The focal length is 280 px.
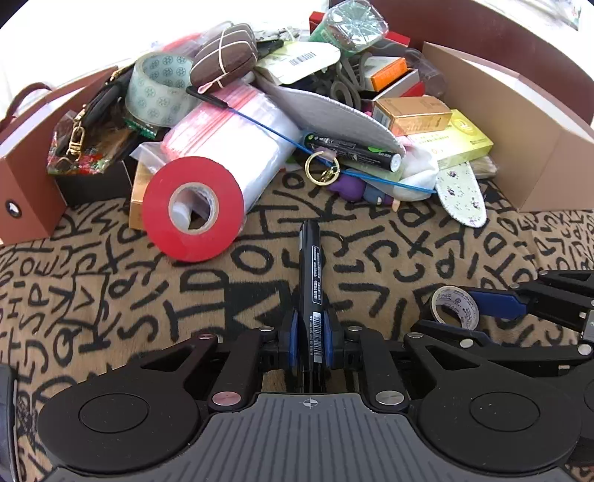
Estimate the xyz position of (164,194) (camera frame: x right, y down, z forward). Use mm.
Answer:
(-97, -39, 168)

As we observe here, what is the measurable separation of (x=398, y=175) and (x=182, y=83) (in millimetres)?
267

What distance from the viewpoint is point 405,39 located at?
0.887ft

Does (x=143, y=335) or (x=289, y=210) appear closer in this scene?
(x=143, y=335)

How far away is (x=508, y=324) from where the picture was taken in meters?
0.17

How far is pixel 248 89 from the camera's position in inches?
8.53

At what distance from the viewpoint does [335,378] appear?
0.480ft

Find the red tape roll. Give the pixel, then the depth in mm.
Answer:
(193, 210), 203 mm

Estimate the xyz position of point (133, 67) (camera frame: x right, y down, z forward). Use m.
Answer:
(-0.196, -0.208, 0.213)

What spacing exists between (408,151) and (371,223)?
7.6 centimetres

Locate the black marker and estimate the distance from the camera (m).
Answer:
(311, 282), 0.161 m

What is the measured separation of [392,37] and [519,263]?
313 millimetres

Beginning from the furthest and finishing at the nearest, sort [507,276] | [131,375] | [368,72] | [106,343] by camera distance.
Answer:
1. [368,72]
2. [507,276]
3. [106,343]
4. [131,375]

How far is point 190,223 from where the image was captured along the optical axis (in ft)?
0.68

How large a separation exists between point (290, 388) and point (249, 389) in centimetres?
8.8

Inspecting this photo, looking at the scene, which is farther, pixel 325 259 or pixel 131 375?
pixel 325 259

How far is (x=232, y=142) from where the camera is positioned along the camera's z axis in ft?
0.68

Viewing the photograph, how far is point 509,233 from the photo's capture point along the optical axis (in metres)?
0.23

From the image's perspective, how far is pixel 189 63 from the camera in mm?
246
